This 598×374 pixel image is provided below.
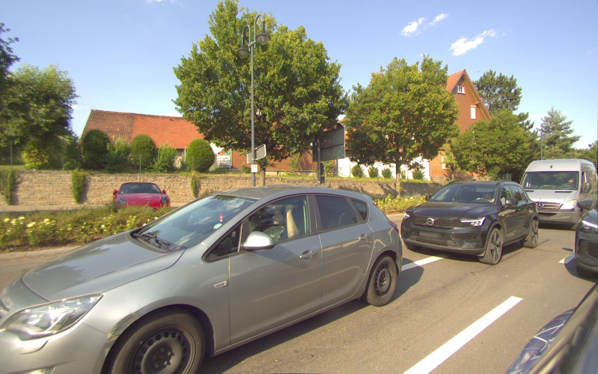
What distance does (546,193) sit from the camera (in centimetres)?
1107

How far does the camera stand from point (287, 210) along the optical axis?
3.28m

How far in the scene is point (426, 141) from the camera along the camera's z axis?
20.8 meters

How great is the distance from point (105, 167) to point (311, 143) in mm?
14613

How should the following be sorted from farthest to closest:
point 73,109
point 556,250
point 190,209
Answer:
1. point 73,109
2. point 556,250
3. point 190,209

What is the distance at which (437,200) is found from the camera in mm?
7096

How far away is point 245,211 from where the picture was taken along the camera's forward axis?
275cm

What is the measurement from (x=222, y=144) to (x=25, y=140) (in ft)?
59.1

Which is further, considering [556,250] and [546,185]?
[546,185]

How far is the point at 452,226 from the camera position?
5943 mm

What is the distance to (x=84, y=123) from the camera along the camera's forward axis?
36.4 metres

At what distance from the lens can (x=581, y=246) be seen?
4965 millimetres

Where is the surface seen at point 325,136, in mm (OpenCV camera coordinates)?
(1398, -2039, 13981)

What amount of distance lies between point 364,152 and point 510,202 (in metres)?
13.8

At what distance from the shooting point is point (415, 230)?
21.0ft

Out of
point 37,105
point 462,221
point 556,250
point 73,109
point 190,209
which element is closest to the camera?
point 190,209

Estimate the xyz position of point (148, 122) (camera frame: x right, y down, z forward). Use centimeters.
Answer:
(-1919, -763, 4040)

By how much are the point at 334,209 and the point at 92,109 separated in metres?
45.3

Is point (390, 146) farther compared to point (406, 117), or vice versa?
point (406, 117)

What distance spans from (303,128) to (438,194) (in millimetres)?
6410

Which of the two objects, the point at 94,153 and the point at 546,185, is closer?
the point at 546,185

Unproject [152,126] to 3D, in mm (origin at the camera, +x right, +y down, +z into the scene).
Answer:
(-18396, -7115, 39998)

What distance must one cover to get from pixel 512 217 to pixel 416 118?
14.4m
